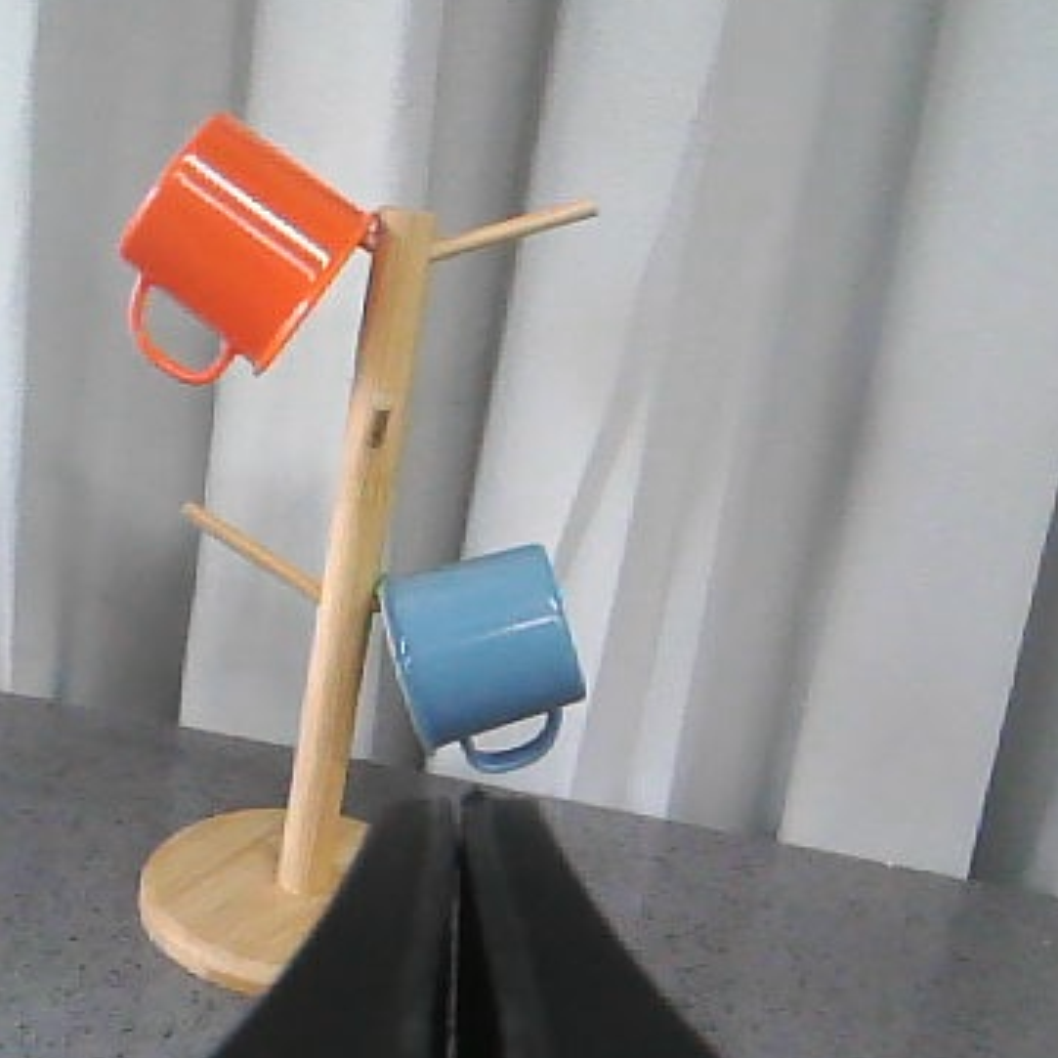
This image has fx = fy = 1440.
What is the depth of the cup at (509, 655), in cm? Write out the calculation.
Real span ≈ 6.6 cm
Endpoints: (402, 685), (569, 640)
Apparent span = √((569 − 402)² + (685 − 640)²) = 173 px
Distance from the camera = focal length × real span ÷ apparent span = 1440 × 6.6 ÷ 173 = 54.9 cm
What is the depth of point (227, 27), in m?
0.688
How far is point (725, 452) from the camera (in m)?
0.689
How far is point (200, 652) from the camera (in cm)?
75.9
